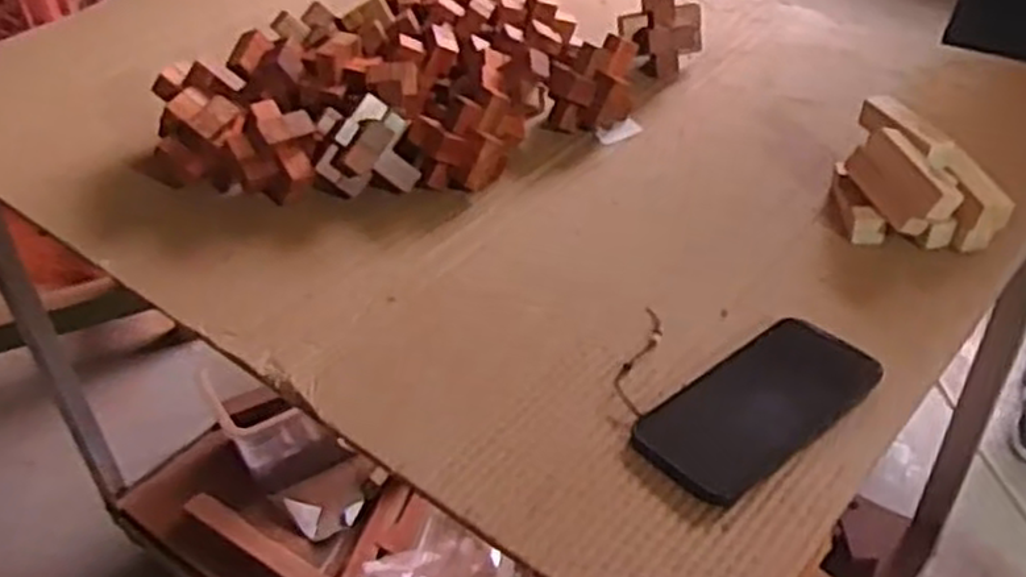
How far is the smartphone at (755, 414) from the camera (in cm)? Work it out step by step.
Edge pixels: (666, 477), (842, 339)
Actual size across the view ≈ 14.2 cm
Size in the image = √((842 − 666)² + (477 − 339)²) = 224 px
Focal length ≈ 940 px
Depth = focal length × actual size / size in the image = 940 × 14.2 / 224 = 59.6 cm
